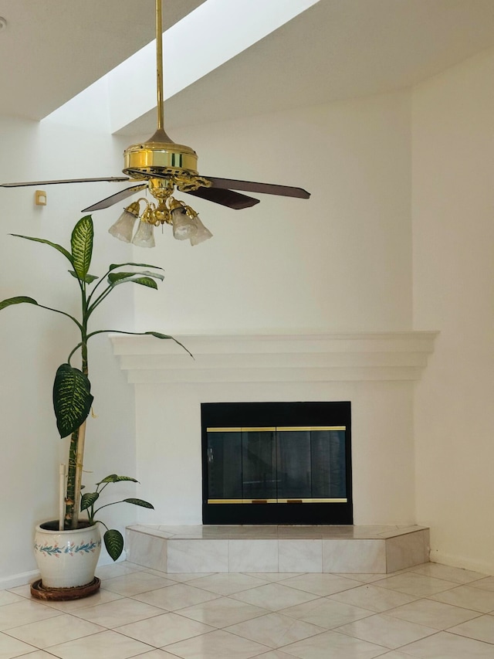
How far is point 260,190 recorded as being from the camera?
228 centimetres

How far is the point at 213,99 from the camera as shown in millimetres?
4191

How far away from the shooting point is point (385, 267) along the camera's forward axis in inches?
181

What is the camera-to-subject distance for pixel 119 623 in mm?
3516

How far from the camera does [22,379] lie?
13.7 feet

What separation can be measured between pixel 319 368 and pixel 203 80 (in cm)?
178

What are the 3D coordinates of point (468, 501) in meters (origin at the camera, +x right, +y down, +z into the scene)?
(1.25, 0.97, 4.30)

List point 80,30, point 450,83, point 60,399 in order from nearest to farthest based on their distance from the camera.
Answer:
1. point 80,30
2. point 60,399
3. point 450,83

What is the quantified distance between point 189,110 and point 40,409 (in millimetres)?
1883

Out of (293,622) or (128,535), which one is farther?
(128,535)

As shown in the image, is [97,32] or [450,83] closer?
[97,32]

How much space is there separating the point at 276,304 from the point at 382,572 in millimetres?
1659

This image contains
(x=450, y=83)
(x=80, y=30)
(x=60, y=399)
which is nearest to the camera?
(x=80, y=30)

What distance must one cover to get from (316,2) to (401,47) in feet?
2.77

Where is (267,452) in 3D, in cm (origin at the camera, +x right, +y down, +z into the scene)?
(13, 76, 469)

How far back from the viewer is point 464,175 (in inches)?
170

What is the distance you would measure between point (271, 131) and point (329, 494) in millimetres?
2233

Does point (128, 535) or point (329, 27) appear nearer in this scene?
point (329, 27)

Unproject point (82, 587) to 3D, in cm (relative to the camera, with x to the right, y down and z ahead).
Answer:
(-84, 132, 389)

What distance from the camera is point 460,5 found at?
3447 mm

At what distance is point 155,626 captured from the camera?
3.46 m

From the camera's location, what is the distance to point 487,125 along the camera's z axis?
417cm

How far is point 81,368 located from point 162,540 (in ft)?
3.59
